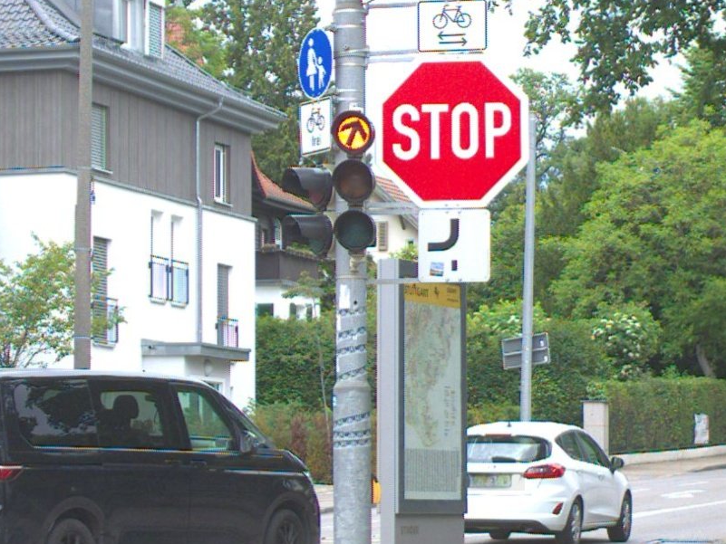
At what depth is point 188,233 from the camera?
73.4 meters

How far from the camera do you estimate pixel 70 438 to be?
81.3 feet

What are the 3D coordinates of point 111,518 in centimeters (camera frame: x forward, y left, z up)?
(2522, 204, -199)

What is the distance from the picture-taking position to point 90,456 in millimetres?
25127

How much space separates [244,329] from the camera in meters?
76.4

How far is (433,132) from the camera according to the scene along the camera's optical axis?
1808 cm

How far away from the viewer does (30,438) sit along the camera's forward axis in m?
24.4

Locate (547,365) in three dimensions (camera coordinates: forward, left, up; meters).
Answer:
(73.01, -4.36, -2.17)

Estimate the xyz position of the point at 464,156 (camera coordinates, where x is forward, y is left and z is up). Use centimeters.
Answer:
(1804, -59, 67)

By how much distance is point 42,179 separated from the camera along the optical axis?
2691 inches

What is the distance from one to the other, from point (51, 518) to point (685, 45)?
8509 mm

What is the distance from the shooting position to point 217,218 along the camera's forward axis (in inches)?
2943

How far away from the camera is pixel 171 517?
2571cm
